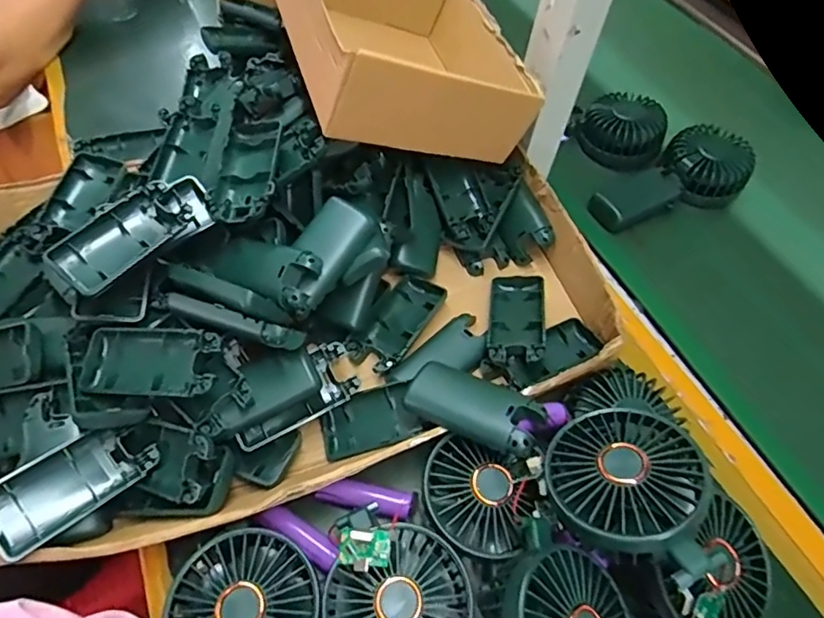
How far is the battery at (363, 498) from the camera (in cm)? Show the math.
Edge pixels: (319, 490), (411, 511)
Real size ≈ 6.5 cm
Apparent size = √((411 - 319)² + (511 - 490)²) = 94 px
Focal length ≈ 550 px
Depth = focal length · real size / apparent size = 550 · 6.5 / 94 = 38.0 cm
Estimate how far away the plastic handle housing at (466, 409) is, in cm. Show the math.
Edge pixels: (409, 383), (534, 438)
Real size ≈ 9.2 cm
Apparent size = √((534 - 409)² + (438 - 383)²) = 137 px
Depth = focal length · real size / apparent size = 550 · 9.2 / 137 = 36.9 cm
